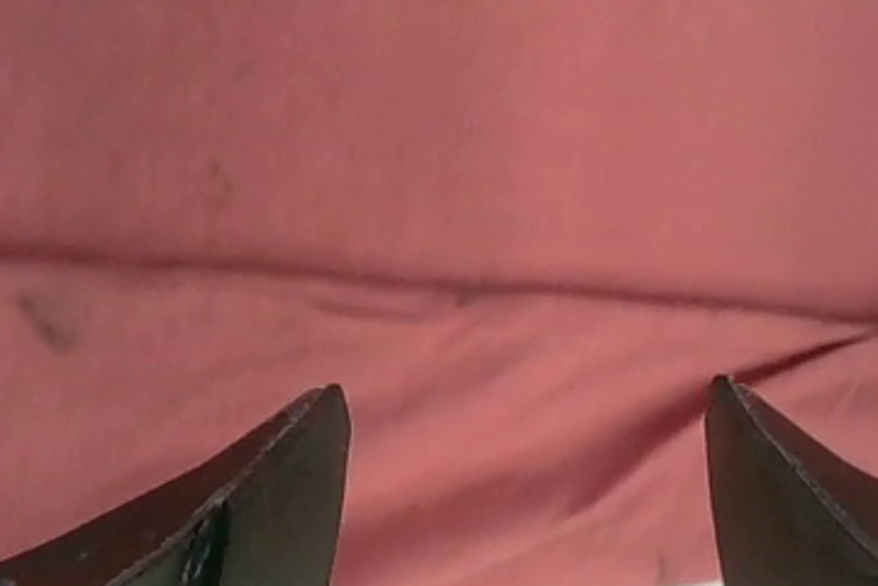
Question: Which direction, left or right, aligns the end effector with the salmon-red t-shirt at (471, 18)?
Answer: Left, no doubt.

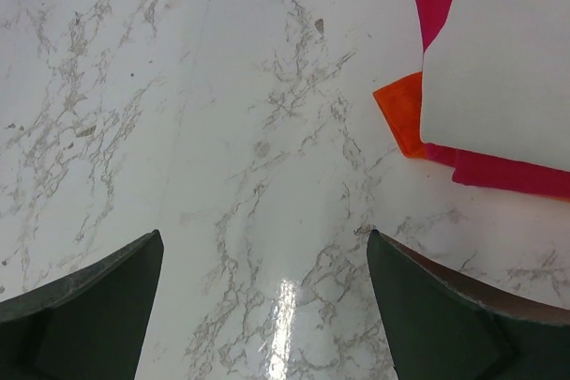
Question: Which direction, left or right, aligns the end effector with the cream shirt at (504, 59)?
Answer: Right, no doubt.

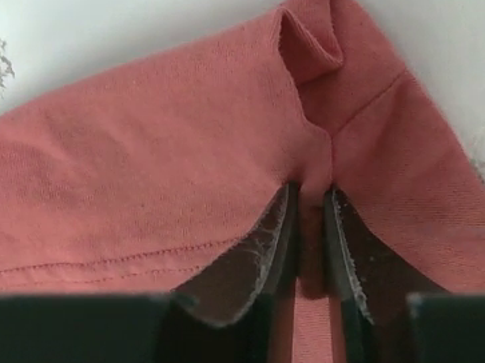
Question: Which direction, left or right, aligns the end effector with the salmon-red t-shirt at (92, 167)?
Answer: Left, no doubt.

